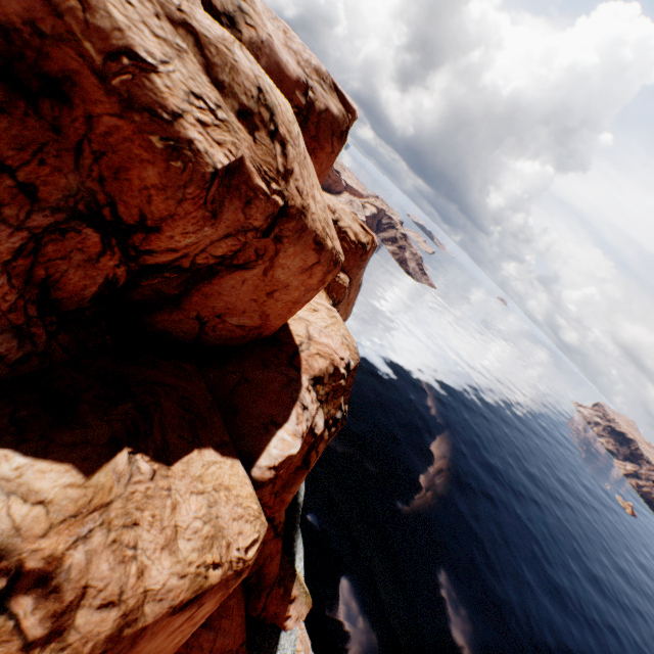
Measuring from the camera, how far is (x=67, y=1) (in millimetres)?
7832

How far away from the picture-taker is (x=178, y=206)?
1019 cm

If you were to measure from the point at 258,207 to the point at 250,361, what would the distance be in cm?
1062

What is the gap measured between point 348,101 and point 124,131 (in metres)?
19.1

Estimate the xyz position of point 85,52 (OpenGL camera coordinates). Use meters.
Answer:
(-5.96, 6.77, -8.07)

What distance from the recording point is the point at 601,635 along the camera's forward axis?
51.8 m

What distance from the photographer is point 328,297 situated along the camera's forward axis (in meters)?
36.3

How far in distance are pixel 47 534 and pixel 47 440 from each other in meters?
2.17

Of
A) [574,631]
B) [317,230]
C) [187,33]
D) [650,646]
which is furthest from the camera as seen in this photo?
[650,646]

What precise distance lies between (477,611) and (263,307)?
4509cm

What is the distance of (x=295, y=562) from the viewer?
28.2 m

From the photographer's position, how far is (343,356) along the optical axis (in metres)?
25.3

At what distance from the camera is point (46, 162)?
8.18 m

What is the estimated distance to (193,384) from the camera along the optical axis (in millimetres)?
14383

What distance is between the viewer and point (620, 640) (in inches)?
2143

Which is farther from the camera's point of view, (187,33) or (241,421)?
(241,421)

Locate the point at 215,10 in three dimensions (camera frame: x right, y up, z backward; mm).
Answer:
(-4550, 12861, -13297)

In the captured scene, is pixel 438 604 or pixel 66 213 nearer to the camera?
pixel 66 213

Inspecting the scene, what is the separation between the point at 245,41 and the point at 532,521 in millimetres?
81011

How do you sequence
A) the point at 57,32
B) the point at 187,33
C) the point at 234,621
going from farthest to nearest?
the point at 234,621, the point at 187,33, the point at 57,32

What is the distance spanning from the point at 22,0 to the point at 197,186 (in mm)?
4971

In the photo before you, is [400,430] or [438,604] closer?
[438,604]

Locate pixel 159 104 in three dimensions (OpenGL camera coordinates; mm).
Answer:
(-4698, 6250, -9195)
